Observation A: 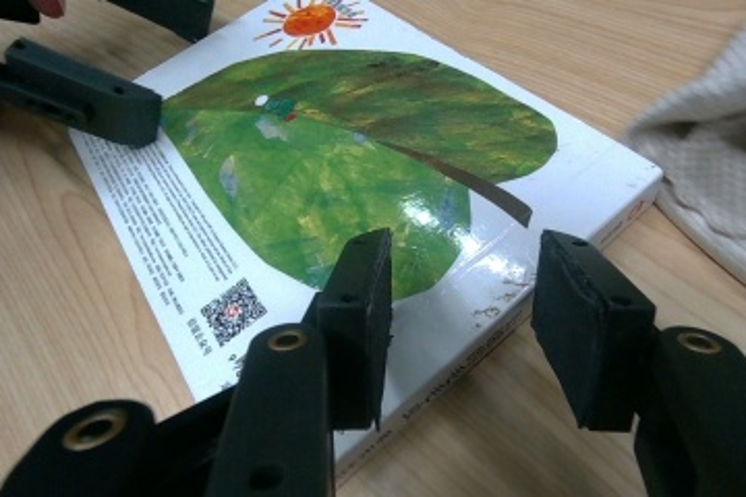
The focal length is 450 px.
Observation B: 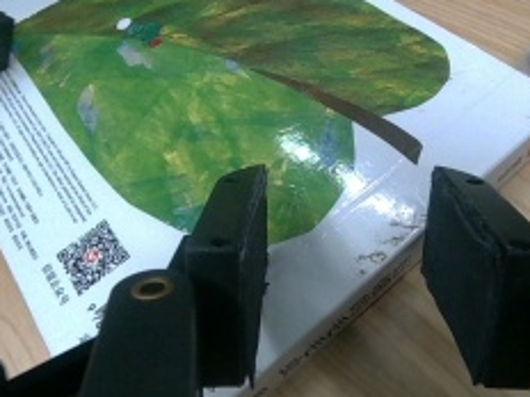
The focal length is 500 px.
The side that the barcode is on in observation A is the left.
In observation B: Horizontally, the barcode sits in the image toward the left.
